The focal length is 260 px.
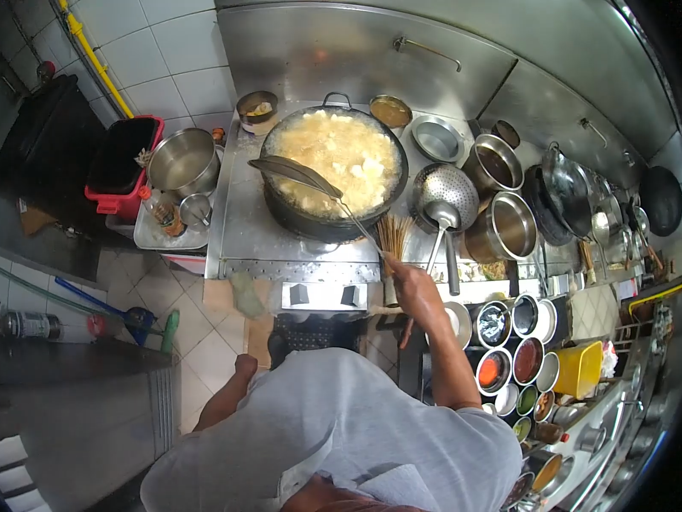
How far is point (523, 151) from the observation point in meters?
1.163

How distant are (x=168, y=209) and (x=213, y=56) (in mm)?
630

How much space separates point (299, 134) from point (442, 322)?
2.155 feet

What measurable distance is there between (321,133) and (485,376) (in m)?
0.944

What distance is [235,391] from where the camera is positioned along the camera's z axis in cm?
54.8

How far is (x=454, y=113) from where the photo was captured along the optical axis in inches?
42.40

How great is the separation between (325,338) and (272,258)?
74.9 centimetres

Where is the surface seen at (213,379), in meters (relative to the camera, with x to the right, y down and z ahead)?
(-0.693, 0.710, 1.225)

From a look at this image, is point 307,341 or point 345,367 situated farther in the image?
point 307,341

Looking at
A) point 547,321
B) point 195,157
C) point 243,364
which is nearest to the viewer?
point 243,364

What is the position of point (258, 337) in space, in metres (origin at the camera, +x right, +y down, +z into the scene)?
(-0.448, 0.454, 1.350)

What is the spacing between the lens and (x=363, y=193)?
2.375 feet

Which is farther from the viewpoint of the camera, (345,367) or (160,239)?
(160,239)

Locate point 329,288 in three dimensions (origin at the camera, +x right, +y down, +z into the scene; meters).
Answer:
(-0.033, 0.097, 0.774)

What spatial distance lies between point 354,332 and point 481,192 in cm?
97.5

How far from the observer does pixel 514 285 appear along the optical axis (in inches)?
32.63

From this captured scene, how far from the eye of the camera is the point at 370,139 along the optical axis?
77.0 cm

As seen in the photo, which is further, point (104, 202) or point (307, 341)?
point (307, 341)

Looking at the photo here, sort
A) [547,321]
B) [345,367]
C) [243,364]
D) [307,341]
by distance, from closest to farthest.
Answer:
[345,367] → [243,364] → [547,321] → [307,341]

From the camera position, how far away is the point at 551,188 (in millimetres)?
911

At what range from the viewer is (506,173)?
2.789 feet

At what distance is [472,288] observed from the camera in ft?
2.901

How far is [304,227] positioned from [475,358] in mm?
708
